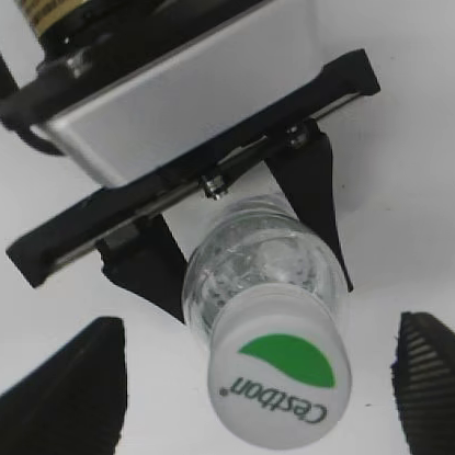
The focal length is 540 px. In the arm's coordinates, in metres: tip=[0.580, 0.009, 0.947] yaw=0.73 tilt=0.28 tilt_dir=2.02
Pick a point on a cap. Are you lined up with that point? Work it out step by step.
Cap: at (279, 382)
Spot straight below the gripper: (264, 356)
Offset right in the image: about 0.001 m
Offset up in the image: about 0.000 m
Image right, in the arm's axes = (cos(yaw), sin(yaw)) = (cos(0.73), sin(0.73)) = (0.745, 0.667)
Image up, in the arm's axes = (-sin(yaw), cos(yaw)) = (-0.667, 0.745)
Move = offset right * image right + offset up * image up = 0.001 * (0.745, 0.667) + 0.000 * (-0.667, 0.745) = (0.001, 0.001) m
New position = tip + move = (0.580, 0.009) + (0.001, 0.001) = (0.581, 0.010) m
Distance to move = sqrt(0.001^2 + 0.001^2) = 0.001 m
Lined up (within 0.02 m)? 0.001 < 0.02, so yes
